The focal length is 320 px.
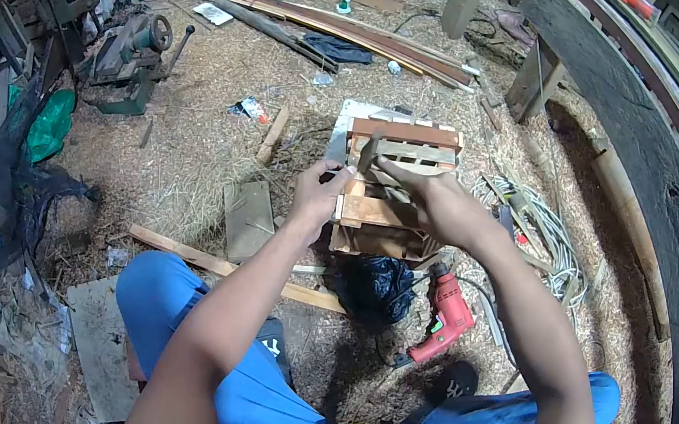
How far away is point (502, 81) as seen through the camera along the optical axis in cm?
108.6

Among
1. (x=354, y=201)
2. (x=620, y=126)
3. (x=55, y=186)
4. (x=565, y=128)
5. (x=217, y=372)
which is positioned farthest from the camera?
(x=565, y=128)

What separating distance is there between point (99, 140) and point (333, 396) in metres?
1.007

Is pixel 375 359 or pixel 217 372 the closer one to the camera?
pixel 217 372

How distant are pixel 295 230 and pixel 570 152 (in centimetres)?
105.2

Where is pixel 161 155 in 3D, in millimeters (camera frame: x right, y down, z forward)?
(-546, -165, 858)

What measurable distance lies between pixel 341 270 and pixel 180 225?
16.92 inches

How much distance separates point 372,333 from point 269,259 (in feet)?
1.404

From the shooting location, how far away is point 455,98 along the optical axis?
3.482 feet

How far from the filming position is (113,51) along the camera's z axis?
0.722 m

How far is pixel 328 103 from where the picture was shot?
101.4 cm

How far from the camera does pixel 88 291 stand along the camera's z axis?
0.661 m

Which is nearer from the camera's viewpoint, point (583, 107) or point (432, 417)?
point (432, 417)

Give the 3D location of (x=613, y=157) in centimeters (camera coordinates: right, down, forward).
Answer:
(102.3, -17.0, 84.6)

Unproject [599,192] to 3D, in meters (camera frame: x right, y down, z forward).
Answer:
(0.956, -0.044, 0.879)

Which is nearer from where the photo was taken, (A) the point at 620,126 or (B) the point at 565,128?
(A) the point at 620,126

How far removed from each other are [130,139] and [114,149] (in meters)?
0.062

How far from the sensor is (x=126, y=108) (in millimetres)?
792

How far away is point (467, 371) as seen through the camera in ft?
2.334

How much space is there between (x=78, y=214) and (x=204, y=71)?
0.664 m

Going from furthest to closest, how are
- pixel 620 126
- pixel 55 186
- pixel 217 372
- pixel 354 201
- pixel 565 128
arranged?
pixel 565 128, pixel 55 186, pixel 620 126, pixel 354 201, pixel 217 372

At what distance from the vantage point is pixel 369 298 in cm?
74.3

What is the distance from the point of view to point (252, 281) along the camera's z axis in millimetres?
378
